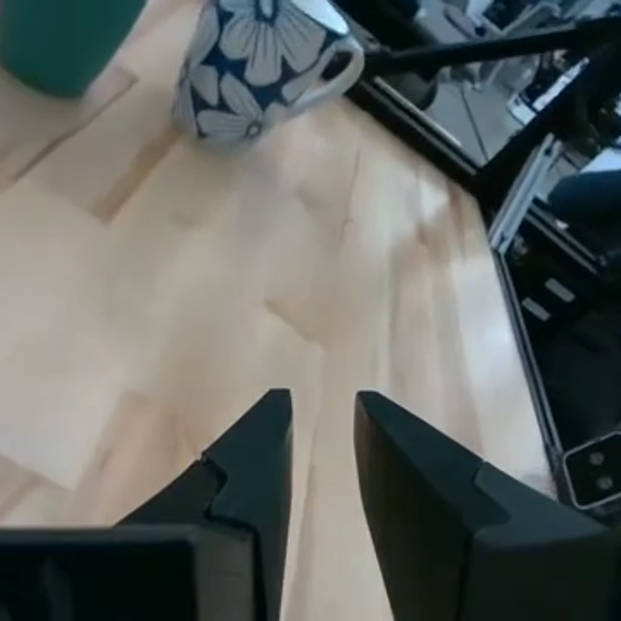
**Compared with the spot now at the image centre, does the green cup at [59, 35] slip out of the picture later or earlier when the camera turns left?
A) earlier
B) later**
B)

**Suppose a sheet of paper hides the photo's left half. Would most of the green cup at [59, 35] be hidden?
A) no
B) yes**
B)

